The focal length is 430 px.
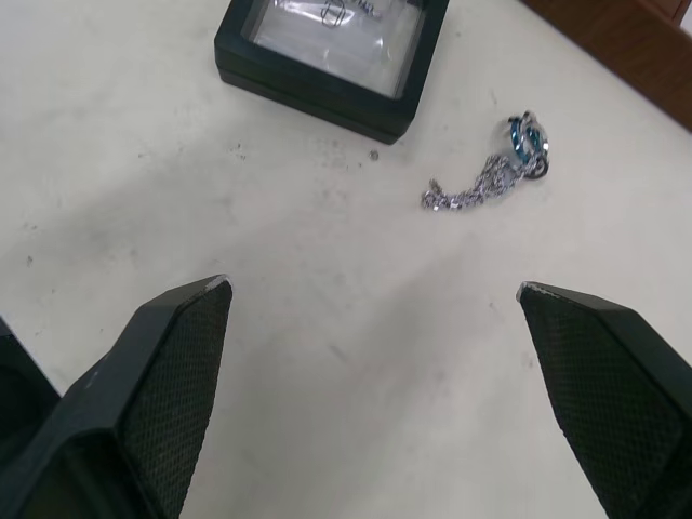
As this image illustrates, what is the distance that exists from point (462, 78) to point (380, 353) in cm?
10.9

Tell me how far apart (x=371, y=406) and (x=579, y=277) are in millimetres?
93

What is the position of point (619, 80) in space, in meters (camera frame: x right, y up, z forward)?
(0.119, 0.077, 0.181)

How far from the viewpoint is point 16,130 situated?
12.9 centimetres

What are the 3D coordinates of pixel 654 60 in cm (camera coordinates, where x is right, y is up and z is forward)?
(12.5, 8.0, 16.8)

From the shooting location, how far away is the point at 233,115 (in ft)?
0.47

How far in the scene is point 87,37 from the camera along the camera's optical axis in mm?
137

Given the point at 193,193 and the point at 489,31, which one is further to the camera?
the point at 489,31

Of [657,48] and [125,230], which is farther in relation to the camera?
[657,48]

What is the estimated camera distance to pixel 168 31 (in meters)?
0.14

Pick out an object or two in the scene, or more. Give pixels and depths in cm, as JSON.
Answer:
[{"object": "trinket", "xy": [492, 178], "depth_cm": 15.7}, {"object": "display case", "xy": [330, 49], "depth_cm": 15.2}]

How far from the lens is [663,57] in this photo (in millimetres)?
166

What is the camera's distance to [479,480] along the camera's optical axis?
139 millimetres

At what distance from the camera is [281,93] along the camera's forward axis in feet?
0.47

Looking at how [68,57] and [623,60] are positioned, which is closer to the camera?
[68,57]

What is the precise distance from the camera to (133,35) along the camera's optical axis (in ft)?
0.46

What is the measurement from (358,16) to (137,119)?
86mm

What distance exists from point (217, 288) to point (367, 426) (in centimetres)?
7.3
